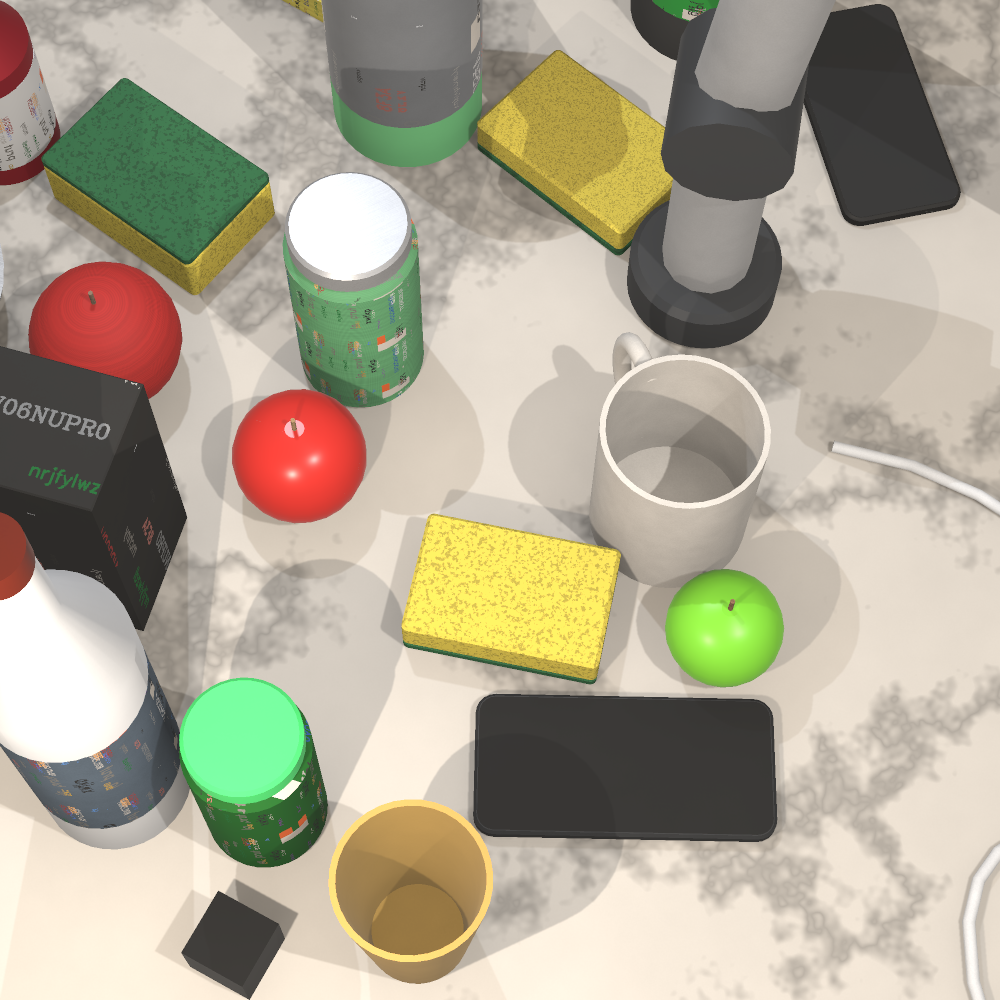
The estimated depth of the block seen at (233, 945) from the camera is 96.5 centimeters.
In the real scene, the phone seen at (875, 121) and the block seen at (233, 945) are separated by 60.0 centimeters, point to point.
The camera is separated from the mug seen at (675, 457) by 110.5 centimeters.
